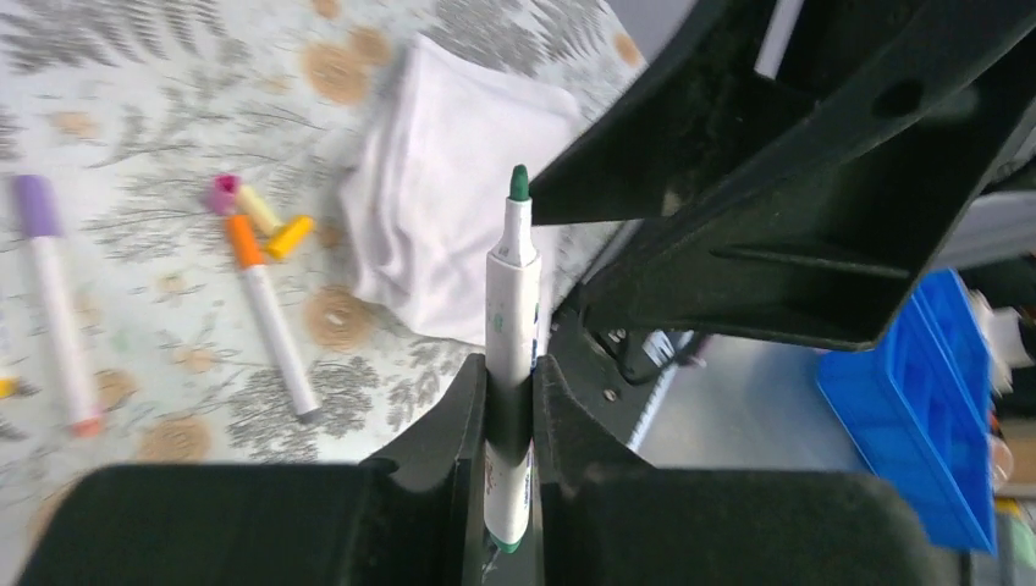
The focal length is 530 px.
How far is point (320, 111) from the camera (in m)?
0.35
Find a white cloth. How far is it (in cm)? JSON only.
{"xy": [473, 121], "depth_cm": 38.0}
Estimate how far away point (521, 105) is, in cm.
40.9
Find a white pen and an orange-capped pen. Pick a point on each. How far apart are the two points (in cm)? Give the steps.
White pen: at (512, 259), depth ≈ 11.1 cm
Orange-capped pen: at (238, 228), depth ≈ 28.9 cm
Difference across the image ≈ 15.7 cm
Depth difference = 28.9 - 11.1 = 17.8 cm
Total distance = sqrt(difference across the image^2 + depth difference^2) = sqrt(15.7^2 + 17.8^2) = 23.7 cm
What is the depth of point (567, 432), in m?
0.09
